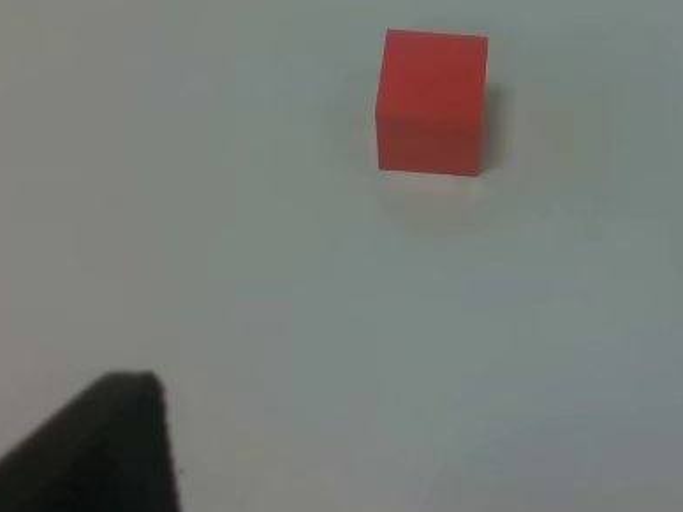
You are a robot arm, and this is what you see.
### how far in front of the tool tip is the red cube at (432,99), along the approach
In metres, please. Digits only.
0.271

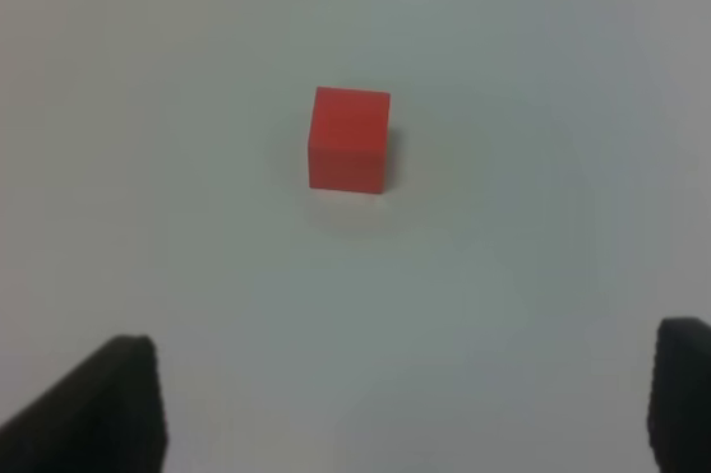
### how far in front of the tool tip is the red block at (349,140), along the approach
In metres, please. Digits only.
0.269

